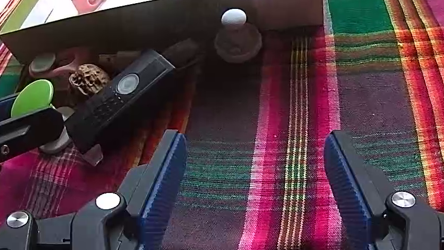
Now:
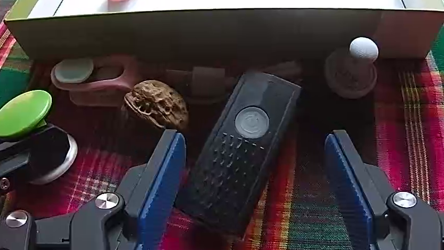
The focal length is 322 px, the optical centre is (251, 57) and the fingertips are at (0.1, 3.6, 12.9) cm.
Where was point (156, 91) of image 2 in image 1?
[86, 70]
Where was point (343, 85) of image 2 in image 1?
[227, 52]
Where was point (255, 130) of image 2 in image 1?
[128, 89]
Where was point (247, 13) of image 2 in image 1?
[154, 4]
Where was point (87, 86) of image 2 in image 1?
[50, 73]
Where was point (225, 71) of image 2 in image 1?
[139, 52]
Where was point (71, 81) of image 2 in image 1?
[40, 71]
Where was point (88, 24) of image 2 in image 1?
[54, 29]
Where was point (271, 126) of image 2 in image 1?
[139, 85]
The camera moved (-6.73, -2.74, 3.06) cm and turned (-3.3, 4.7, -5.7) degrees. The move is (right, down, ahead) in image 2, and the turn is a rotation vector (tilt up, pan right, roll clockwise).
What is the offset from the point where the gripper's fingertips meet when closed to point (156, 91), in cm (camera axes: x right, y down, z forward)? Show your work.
Match in image 1: (86, 70)
Lens distortion: too large to triangulate
Depth by eye: about 12.9 cm
Right of the camera: about -4.0 cm
Down from the camera: about 1.4 cm
Offset = (right, down, depth) - fingertips = (-4.0, 1.4, 12.9) - (0.1, 3.6, 12.9) = (-4.1, -2.2, 0.0) cm
Between the fingers? no
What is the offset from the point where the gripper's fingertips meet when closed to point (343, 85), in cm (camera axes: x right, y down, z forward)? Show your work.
Match in image 1: (227, 52)
Lens distortion: small
With the camera's turn undone = (227, 52) rotated by (3.3, -4.7, 5.7) degrees = (202, 30)
Disparity in x = 202 - 343 = -141 px
Pixels from centre = 202 - 251 = -49 px
Depth = (focal length * move right - pixels from centre * move ahead) / disparity = (322 * (-6.73) - (-49) * 3.06) / (-141) = (-2167.06 - (-149.94)) / (-141) = -2017.12 / (-141) = 14.3 cm
Right of the camera = (x - centre x) * depth / focal length = (343 - 251) * 14.3 / 322 = 4.1 cm
Down from the camera = (y - centre y) * depth / focal length = (85 - 57) * 14.3 / 322 = 1.2 cm
Offset = (right, down, depth) - fingertips = (4.1, 1.2, 14.3) - (0.1, 3.6, 12.9) = (4.0, -2.4, 1.4) cm
Between the fingers? no
